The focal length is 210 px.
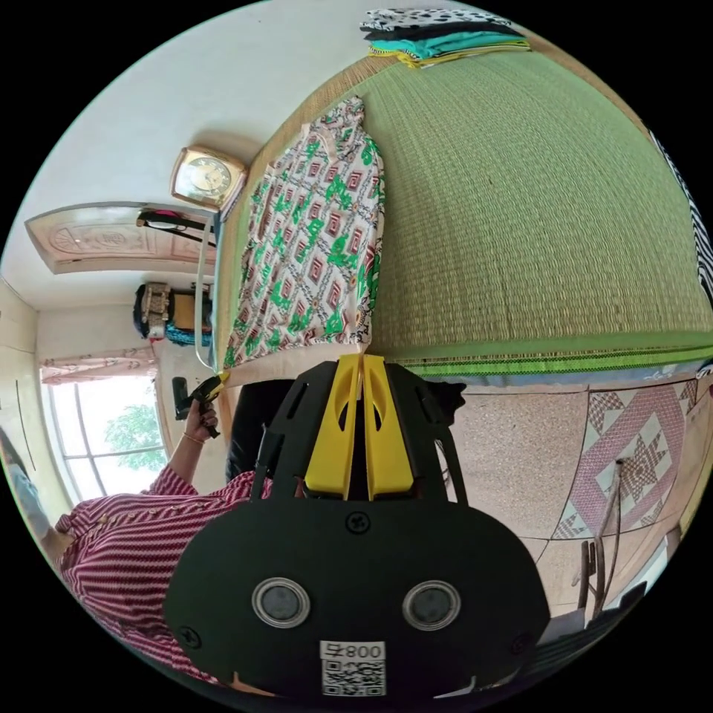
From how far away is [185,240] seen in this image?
994 millimetres

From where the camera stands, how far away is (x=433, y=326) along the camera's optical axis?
187mm

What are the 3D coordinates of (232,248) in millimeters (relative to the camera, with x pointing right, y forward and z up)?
(-459, 638, 444)

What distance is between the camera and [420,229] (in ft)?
0.620

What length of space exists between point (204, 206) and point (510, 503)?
1.773 m

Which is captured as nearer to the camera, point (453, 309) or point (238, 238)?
point (453, 309)

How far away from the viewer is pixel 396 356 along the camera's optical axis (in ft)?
0.704

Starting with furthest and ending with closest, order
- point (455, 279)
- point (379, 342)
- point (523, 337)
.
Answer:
point (379, 342) → point (455, 279) → point (523, 337)

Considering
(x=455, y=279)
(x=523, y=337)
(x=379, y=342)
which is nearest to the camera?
(x=523, y=337)

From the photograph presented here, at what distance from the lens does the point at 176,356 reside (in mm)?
1863

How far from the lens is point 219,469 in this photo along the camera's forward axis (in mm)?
2164

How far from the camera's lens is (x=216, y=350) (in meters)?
0.775

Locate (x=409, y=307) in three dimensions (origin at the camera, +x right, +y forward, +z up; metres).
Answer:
(0.057, 0.203, 0.060)

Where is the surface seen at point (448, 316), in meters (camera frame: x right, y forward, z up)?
(0.088, 0.177, 0.045)

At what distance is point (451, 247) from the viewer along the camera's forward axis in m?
0.169

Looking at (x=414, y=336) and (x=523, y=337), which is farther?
(x=414, y=336)

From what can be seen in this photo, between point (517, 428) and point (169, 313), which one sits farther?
point (169, 313)

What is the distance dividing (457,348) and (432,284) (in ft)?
0.222

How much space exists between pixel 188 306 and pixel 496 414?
2415 millimetres

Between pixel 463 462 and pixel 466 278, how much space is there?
65.0 centimetres

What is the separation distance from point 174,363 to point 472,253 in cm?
273.6

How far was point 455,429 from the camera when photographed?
2.006 ft

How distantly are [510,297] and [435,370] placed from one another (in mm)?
94
